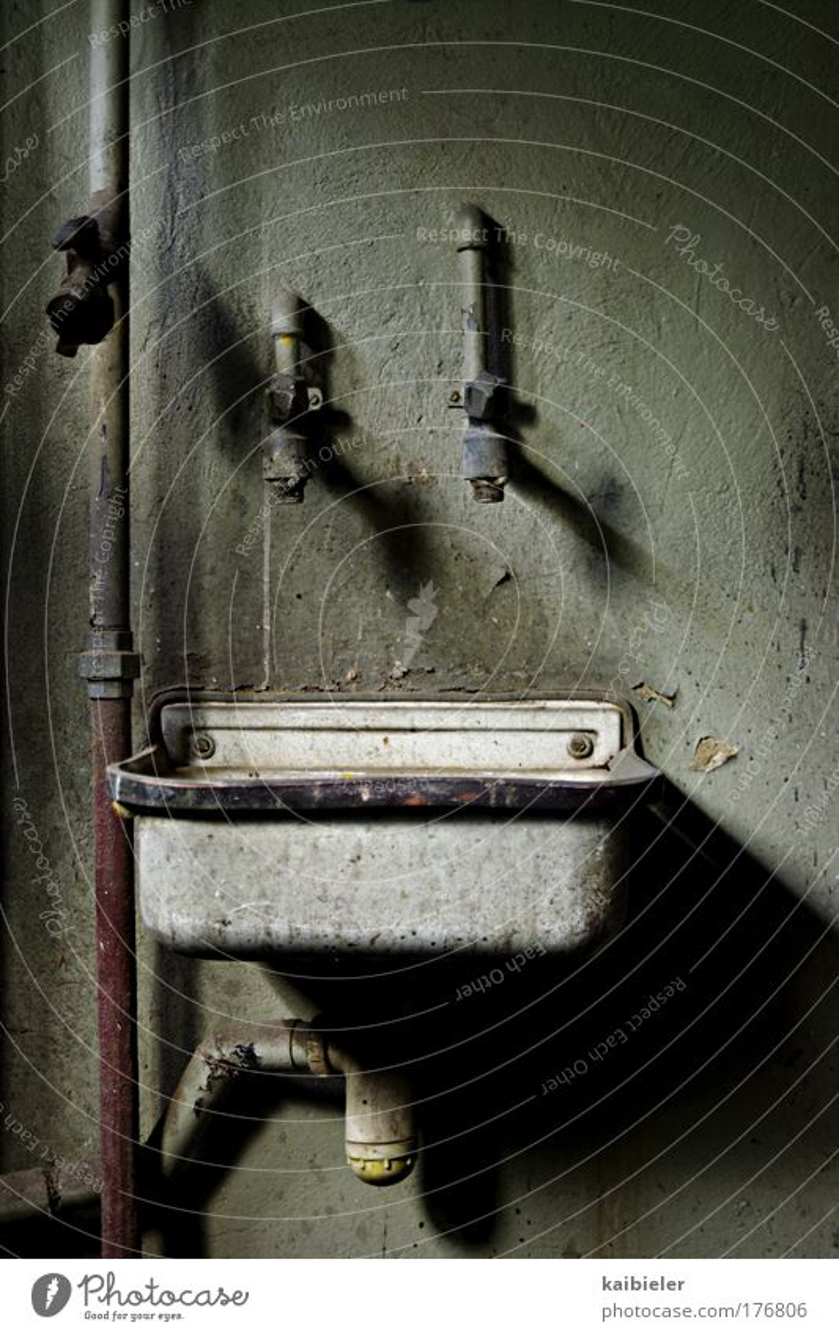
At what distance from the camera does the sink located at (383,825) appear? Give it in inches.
56.1 in or so.

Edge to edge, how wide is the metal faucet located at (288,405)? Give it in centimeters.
4.9 cm or so.

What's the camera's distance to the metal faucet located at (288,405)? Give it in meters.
Approximately 1.558 m.

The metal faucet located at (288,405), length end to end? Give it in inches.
I'd put the metal faucet located at (288,405) at 7.6 in.

